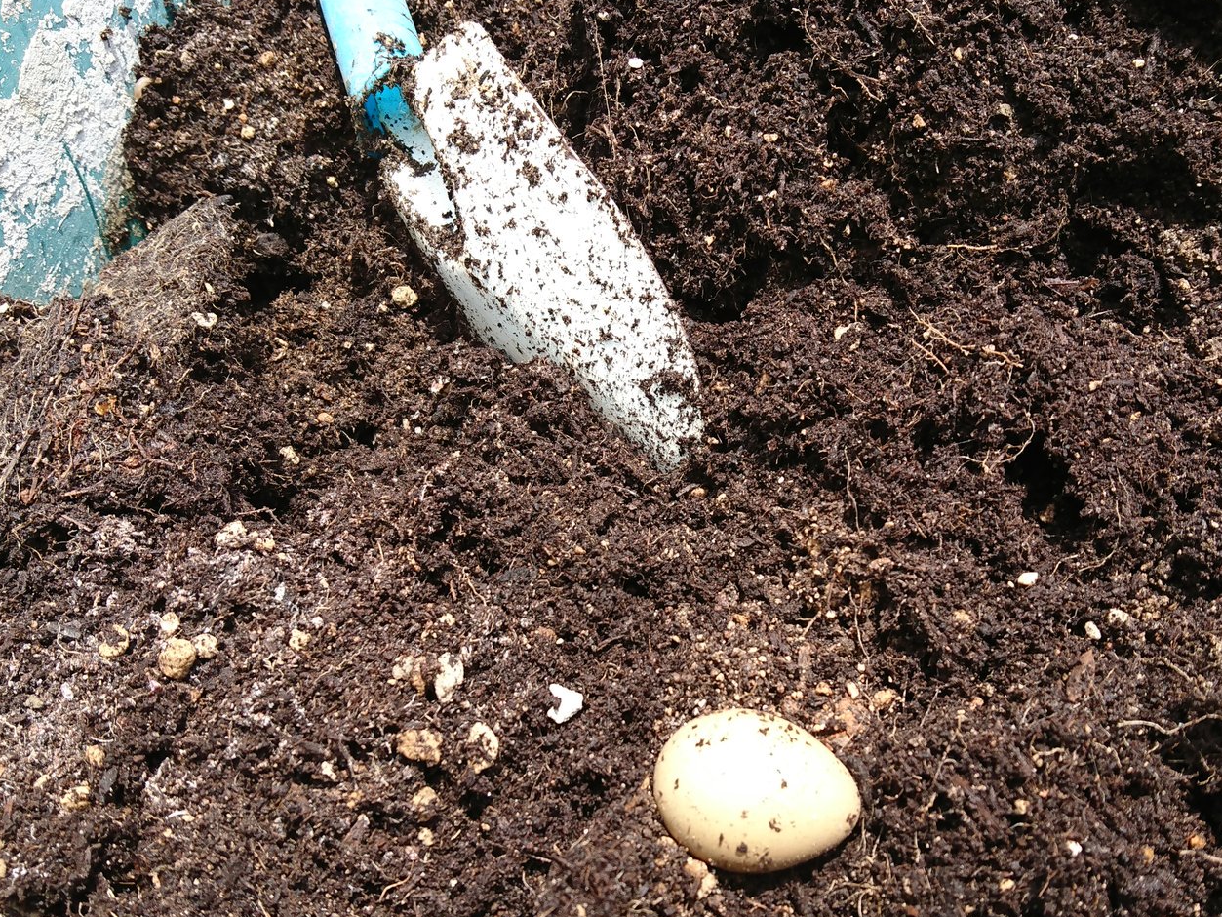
**Question:** How far is pixel x=1105, y=802 away from the trowel blade near x=543, y=248?
**Answer:** 17 centimeters

**Question:** How far is pixel x=285, y=873 away from the small oval egg near x=753, y=791?
**Answer:** 9 centimeters

**Question:** How far is pixel x=498, y=881 away from pixel x=174, y=706?
**Answer:** 8 centimeters

**Question:** Looking at this photo, what's the depth of the trowel blade near x=543, y=248?
**Answer:** 28 centimeters

**Question:** I'd like the distance from the camera to the small oval egg near x=753, y=791.
**Answer:** 23 centimeters

**Question:** camera to pixel x=285, y=873 distance pls
**Answer:** 23 centimeters

